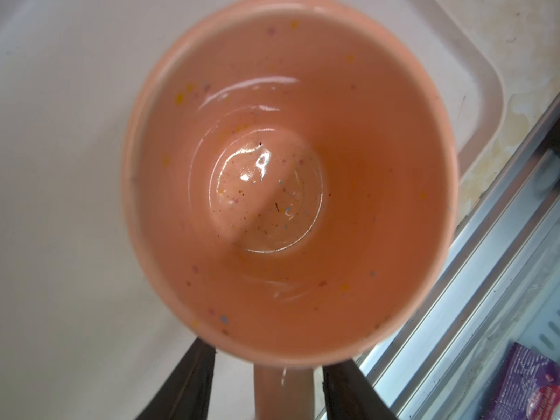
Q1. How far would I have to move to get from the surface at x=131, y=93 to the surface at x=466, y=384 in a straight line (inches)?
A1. 11.9 in

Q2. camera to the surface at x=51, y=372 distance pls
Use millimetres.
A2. 137 mm

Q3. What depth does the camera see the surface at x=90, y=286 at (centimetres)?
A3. 13.9 cm

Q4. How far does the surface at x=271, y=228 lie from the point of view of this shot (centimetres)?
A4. 13.5 cm

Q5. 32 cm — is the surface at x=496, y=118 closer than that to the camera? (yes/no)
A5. Yes

